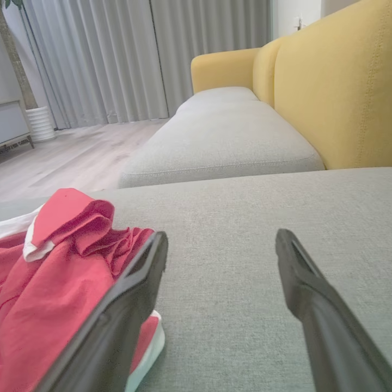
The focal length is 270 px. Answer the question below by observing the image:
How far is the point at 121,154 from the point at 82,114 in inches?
85.19

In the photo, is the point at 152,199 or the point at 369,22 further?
the point at 369,22

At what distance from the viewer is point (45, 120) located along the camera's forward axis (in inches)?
132.92

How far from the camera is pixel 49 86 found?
392.8 cm

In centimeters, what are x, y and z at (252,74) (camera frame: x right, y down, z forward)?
(56.5, -121.1, 273.3)

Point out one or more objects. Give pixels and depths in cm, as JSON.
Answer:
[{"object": "garment", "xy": [31, 288], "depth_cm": 19.4}, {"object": "yellow backrest", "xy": [386, 82], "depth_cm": 51.2}]

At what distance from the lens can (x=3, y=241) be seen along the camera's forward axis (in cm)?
29.0

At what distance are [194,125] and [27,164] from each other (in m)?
2.047

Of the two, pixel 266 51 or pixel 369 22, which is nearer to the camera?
pixel 369 22

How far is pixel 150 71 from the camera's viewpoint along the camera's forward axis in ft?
12.328

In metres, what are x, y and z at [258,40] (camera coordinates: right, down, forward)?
(0.799, -1.970, 3.474)

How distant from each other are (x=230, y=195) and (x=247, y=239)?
12.1cm

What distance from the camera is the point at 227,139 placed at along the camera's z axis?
78.6 centimetres

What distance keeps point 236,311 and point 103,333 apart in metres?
0.166

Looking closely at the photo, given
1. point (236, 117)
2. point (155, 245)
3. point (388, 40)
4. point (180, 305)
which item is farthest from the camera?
point (236, 117)

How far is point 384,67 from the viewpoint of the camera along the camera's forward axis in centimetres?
50.6

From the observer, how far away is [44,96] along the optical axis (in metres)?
3.948

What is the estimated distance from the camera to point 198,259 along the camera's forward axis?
0.893ft
